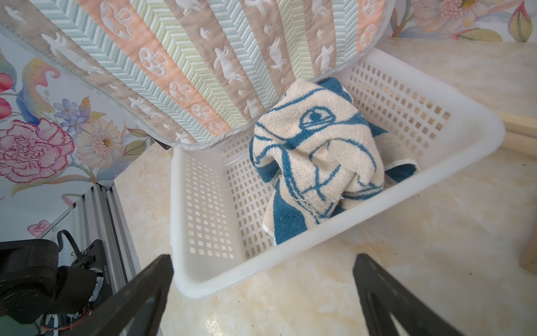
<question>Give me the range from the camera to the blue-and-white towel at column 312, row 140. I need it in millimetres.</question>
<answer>210 millimetres</answer>
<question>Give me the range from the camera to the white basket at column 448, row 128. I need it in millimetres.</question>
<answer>203 millimetres</answer>
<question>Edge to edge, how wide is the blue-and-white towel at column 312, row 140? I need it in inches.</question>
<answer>6.2 inches</answer>
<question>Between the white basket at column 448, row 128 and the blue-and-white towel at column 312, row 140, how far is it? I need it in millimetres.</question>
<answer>147 millimetres</answer>
